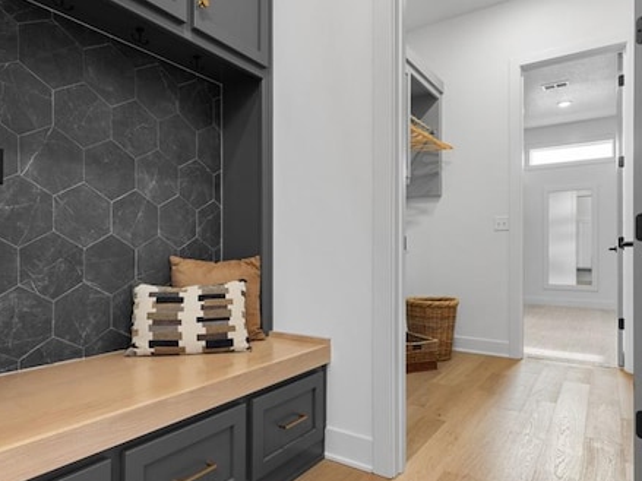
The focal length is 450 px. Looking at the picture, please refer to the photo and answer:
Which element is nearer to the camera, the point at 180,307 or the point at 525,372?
the point at 180,307

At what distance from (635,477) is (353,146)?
148cm

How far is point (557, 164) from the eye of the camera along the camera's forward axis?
283 inches

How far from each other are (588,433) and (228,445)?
1.72 metres

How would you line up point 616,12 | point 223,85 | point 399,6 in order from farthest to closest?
point 616,12, point 223,85, point 399,6

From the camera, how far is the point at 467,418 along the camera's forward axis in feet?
7.50

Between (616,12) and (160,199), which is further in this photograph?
(616,12)

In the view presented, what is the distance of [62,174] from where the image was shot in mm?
1634

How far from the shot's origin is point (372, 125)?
1808mm

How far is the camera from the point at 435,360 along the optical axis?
321 centimetres

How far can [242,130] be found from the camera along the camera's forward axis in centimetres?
218

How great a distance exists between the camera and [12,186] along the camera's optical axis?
149 cm

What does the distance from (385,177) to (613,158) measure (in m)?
6.54

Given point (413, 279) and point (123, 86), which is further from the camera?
point (413, 279)

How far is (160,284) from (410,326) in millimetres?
2166

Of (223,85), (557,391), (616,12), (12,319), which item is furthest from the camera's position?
(616,12)

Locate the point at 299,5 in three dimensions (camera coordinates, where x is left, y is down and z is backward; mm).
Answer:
(101, -1049, -2029)

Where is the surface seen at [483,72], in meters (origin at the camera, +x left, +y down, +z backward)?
(-1.33, -1.38, -3.76)

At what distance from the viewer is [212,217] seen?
7.32 ft

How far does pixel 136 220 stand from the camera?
1.89 metres

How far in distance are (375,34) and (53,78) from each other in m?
1.23

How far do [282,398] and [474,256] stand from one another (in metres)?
2.58

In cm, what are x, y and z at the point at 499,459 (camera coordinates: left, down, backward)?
(-74, 91, -185)
